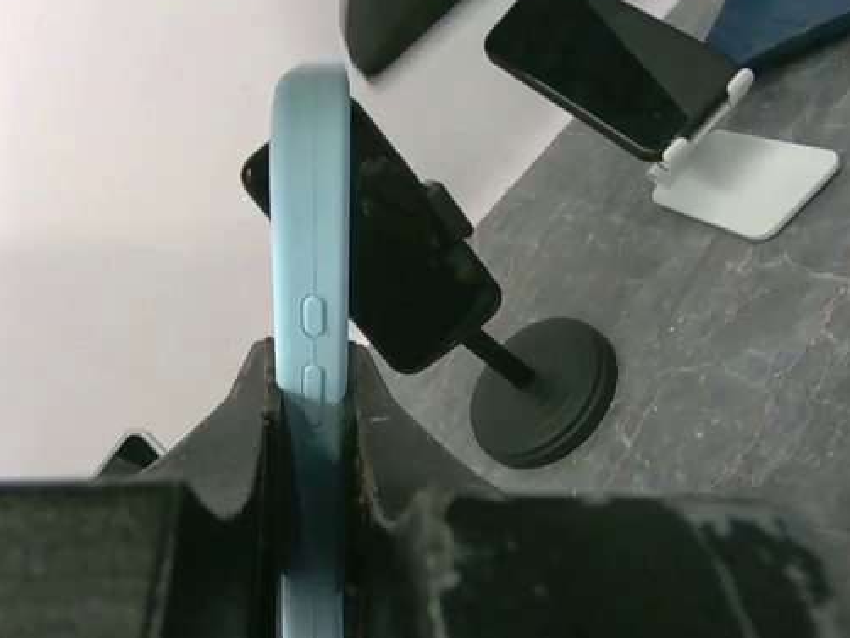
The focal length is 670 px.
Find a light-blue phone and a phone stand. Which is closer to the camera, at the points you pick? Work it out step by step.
Light-blue phone: at (312, 102), depth: about 9.9 cm
Phone stand: at (745, 185), depth: about 41.6 cm
Depths: 9.9 < 41.6
Closer: light-blue phone
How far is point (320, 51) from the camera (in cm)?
63.6
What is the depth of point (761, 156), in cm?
42.0
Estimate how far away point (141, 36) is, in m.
0.609
